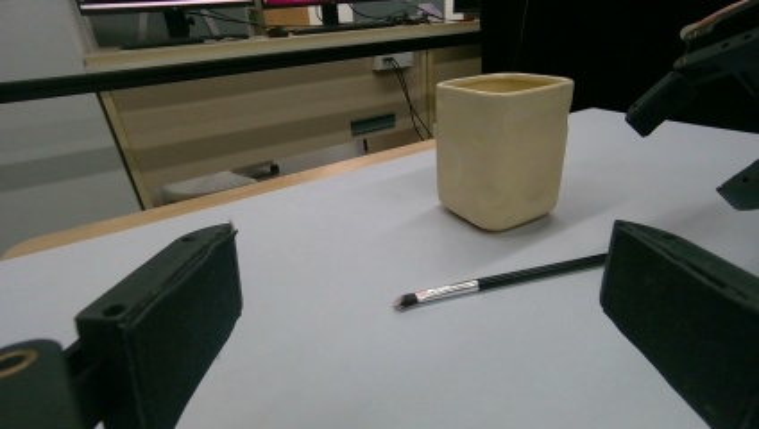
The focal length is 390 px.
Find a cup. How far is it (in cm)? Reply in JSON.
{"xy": [502, 151], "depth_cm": 27.2}
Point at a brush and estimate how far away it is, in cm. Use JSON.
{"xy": [503, 279], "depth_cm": 25.0}
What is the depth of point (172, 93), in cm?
123.1
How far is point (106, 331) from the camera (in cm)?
5.6
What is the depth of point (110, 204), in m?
1.231
